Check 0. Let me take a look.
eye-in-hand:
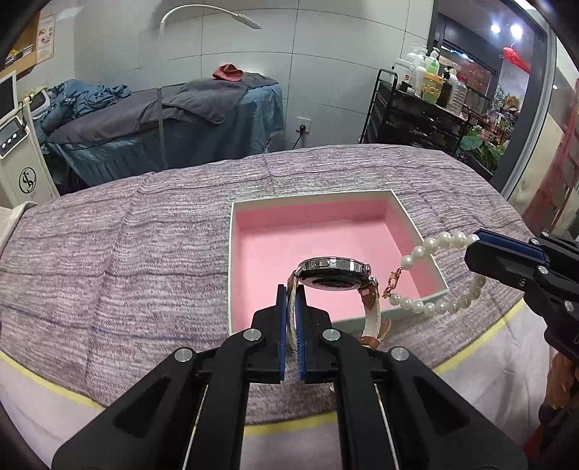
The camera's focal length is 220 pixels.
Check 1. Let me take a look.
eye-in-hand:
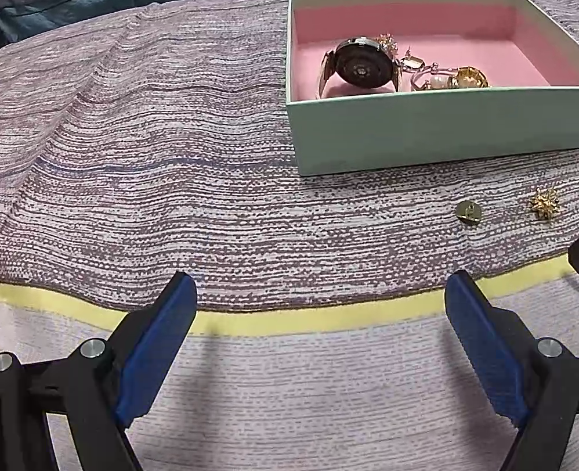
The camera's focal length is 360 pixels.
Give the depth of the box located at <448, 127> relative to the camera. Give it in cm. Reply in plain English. I'd say 15.5 cm.
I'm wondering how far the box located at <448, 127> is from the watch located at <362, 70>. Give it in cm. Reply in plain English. Estimated: 7.6 cm.
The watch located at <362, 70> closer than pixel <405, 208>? No
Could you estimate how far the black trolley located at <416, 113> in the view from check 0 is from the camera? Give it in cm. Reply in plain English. Its depth is about 63.6 cm.
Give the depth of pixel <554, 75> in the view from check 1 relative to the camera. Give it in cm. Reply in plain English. That's 18.7 cm.
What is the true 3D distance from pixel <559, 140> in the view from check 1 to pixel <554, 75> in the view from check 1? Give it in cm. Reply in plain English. About 7.5 cm, straight-line.
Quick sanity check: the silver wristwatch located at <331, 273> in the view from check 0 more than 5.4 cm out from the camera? Yes
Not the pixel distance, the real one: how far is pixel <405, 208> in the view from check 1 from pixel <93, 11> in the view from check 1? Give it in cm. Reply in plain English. 105.7 cm
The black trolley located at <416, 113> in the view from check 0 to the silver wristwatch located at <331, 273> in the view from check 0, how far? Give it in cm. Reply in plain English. Somewhere around 83.8 cm.
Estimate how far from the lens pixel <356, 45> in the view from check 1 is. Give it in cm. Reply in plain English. Looks like 18.7 cm.
